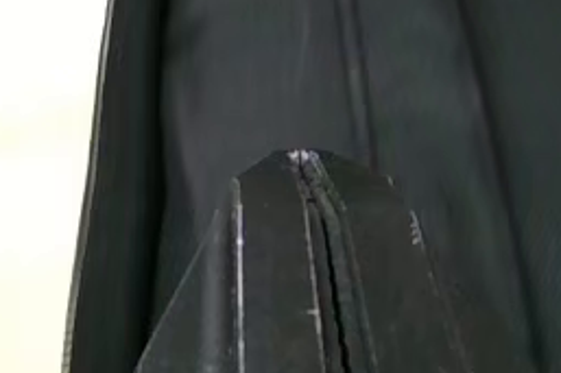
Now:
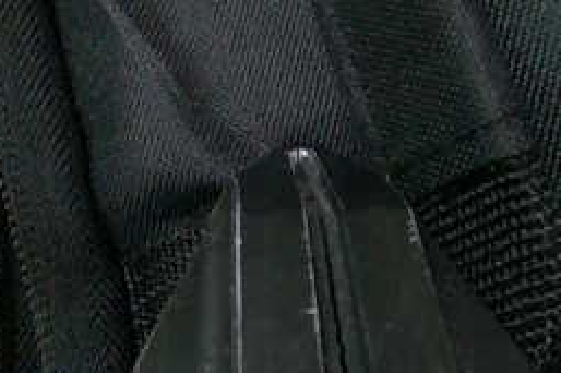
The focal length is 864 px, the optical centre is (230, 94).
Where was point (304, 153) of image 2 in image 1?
on the gripper
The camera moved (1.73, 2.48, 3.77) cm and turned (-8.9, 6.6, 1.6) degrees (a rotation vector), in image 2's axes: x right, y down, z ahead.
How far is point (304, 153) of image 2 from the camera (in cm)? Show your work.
In image 1: it moves with the camera, so can't triangulate
Estimated depth ≈ 8.7 cm
